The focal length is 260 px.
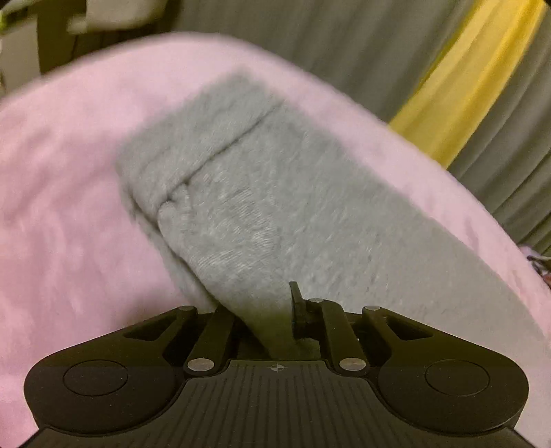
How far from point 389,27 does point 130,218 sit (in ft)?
3.502

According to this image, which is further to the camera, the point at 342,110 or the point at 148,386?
the point at 342,110

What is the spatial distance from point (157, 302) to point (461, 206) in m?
0.403

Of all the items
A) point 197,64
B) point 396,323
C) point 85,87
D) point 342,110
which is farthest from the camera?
point 342,110

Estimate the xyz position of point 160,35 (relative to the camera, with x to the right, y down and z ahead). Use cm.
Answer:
(-62.6, -103.3, 98.8)

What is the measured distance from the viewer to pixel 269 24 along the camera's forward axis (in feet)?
2.795

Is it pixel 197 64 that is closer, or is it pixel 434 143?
pixel 197 64

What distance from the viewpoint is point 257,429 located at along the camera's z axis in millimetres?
41

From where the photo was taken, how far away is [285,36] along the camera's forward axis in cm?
87.3

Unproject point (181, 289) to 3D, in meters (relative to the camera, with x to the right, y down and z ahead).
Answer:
(-0.051, 0.032, 0.128)

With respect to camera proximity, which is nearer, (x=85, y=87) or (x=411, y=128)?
(x=85, y=87)

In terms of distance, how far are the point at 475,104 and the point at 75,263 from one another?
108.0cm

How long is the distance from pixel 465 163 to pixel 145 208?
3.974 ft

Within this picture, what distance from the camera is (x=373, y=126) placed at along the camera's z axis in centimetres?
34.0

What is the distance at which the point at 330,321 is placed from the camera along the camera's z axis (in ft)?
0.284

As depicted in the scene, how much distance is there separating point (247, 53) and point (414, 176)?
0.313 m

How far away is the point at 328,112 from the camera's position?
305 millimetres

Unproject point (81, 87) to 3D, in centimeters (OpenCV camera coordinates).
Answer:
(-21.2, -15.3, 18.8)

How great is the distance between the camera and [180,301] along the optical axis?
0.127 metres

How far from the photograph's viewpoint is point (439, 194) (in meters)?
0.305

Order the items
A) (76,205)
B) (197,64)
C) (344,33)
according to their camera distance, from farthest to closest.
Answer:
(344,33) → (197,64) → (76,205)

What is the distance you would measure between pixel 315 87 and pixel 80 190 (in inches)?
13.21

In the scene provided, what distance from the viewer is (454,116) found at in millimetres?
712
